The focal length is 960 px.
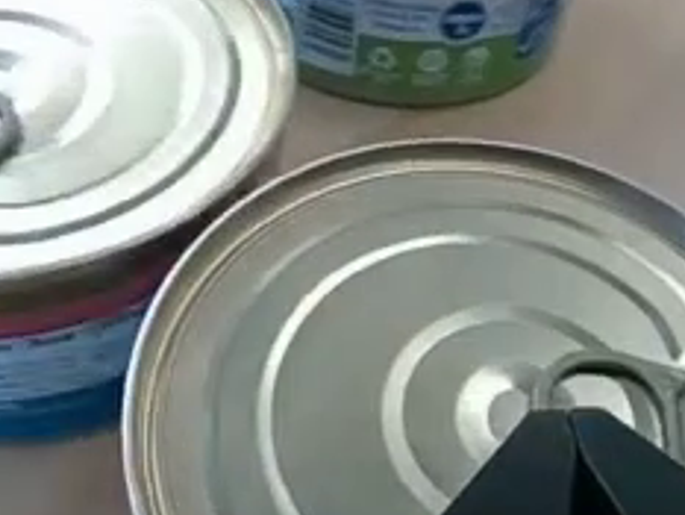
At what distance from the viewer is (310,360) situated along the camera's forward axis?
11.6 cm

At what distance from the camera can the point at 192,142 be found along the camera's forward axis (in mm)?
136

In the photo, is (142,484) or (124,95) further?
(124,95)

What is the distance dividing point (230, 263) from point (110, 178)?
21 millimetres

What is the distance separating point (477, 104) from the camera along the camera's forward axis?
209 millimetres

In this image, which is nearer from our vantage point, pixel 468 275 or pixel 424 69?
pixel 468 275

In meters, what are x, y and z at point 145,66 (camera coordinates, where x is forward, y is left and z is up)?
(0.146, 0.028, 0.028)

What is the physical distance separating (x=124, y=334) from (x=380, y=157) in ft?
0.14

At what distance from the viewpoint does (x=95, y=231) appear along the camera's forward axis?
0.412ft

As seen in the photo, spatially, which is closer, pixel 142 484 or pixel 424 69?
pixel 142 484

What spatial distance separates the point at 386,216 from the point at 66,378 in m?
0.05

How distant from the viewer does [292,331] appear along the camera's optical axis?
11.9cm

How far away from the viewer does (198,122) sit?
13.9cm

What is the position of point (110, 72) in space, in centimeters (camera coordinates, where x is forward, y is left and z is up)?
(14.4, 3.2, 2.6)

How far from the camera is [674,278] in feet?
0.41

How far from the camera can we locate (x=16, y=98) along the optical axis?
5.46 inches

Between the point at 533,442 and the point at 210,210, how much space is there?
0.189 feet

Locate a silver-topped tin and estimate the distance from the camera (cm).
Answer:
(424, 342), 11.9 cm
